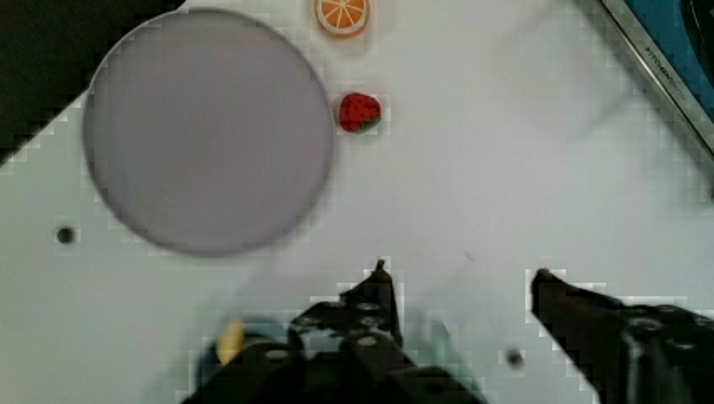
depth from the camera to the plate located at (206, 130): approx. 52.0 centimeters
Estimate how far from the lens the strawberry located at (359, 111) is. approx. 53.6 centimeters
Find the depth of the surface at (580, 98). approx. 54.1 centimeters
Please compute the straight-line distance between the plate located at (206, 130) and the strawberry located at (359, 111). approx. 15.5 centimeters
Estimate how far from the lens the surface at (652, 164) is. approx. 53.9 centimeters
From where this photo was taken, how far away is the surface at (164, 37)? approx. 50.8 centimeters
